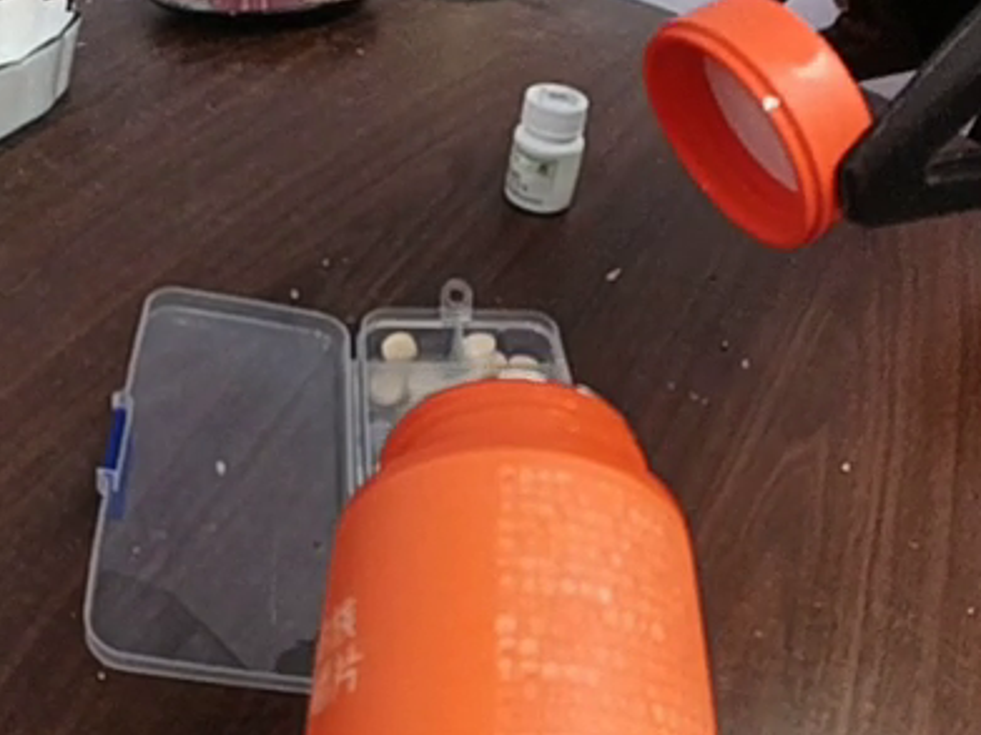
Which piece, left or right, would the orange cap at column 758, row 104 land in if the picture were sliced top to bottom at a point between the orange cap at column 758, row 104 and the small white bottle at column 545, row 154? Right.
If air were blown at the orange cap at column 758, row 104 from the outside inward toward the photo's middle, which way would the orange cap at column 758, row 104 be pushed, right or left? Left.
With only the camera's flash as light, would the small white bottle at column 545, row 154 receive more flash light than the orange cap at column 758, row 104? No.
